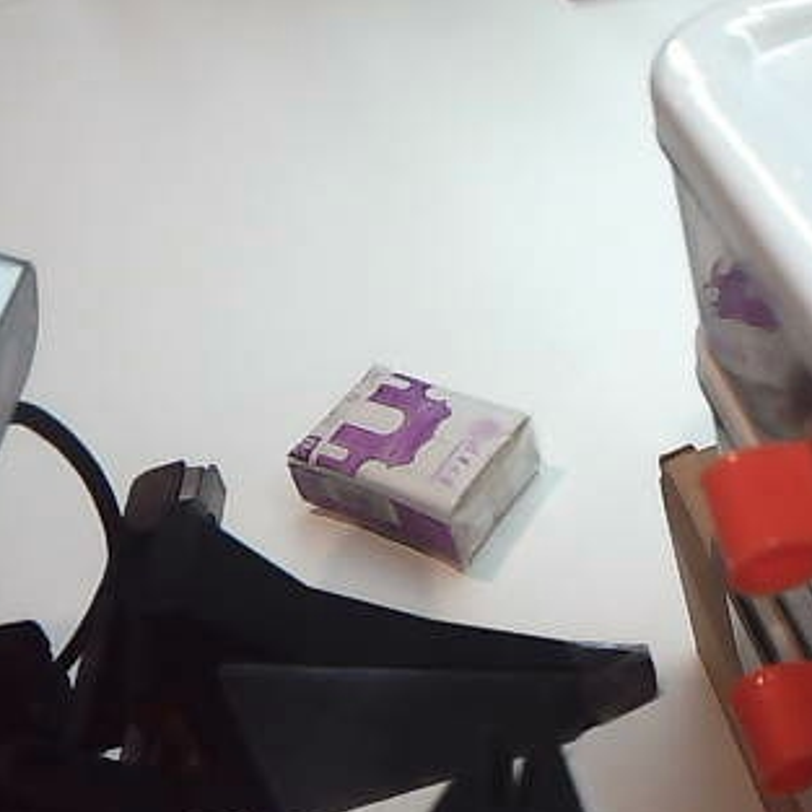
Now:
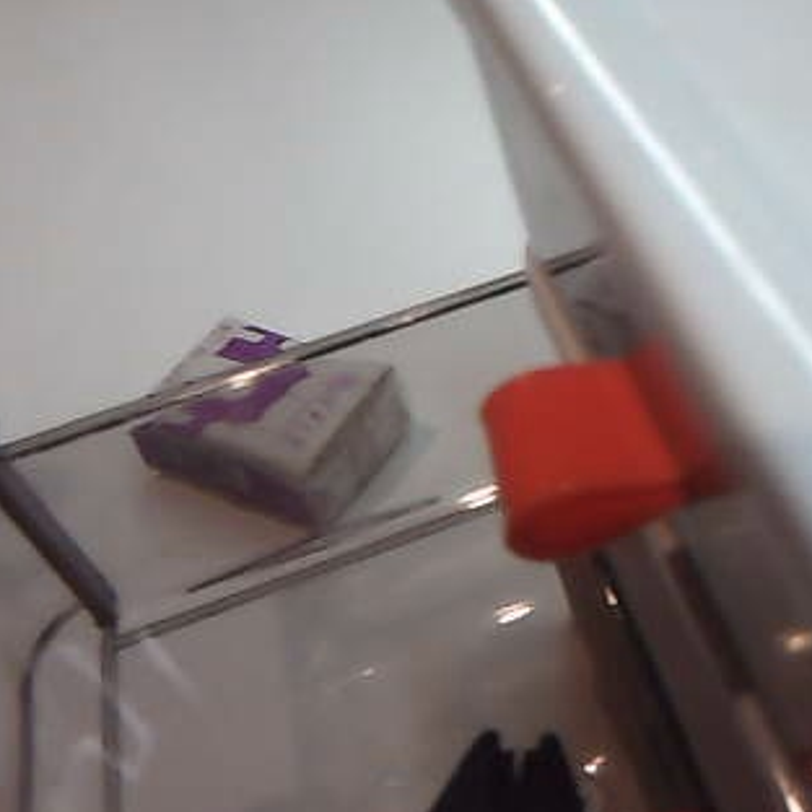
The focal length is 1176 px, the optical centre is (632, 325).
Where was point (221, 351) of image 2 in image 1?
[372, 396]
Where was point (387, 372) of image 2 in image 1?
[525, 420]
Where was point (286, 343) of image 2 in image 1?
[431, 390]
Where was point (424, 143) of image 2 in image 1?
[541, 203]
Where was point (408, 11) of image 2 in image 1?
[522, 77]
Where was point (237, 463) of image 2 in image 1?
[390, 499]
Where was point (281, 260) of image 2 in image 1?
[415, 312]
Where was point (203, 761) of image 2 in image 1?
hidden
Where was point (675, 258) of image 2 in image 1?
out of view
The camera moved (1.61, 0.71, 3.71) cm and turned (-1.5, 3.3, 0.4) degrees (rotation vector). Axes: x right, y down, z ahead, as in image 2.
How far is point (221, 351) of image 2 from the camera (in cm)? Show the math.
Same point in image 1: (372, 396)
Lens distortion: small
With the camera's turn undone = (372, 396) rotated by (1.5, -3.3, -0.4) degrees = (301, 368)
Disparity in x = 301 - 221 = 80 px
Pixels from centre = 301 - 632 = -331 px
Depth = (focal length · move right - pixels from centre · move ahead) / disparity = (1176 · 1.61 - (-331) · 3.71) / 80 = (1893.36 - (-1228.01)) / 80 = 3121.37 / 80 = 39.0 cm
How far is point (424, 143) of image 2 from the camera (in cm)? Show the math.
Same point in image 1: (541, 203)
Lens distortion: small
With the camera's turn undone = (541, 203) rotated by (1.5, -3.3, -0.4) degrees = (471, 172)
Disparity in x = 471 - 424 = 47 px
Pixels from centre = 471 - 632 = -161 px
Depth = (focal length · move right - pixels from centre · move ahead) / disparity = (1176 · 1.61 - (-161) · 3.71) / 47 = (1893.36 - (-597.31)) / 47 = 2490.67 / 47 = 53.0 cm
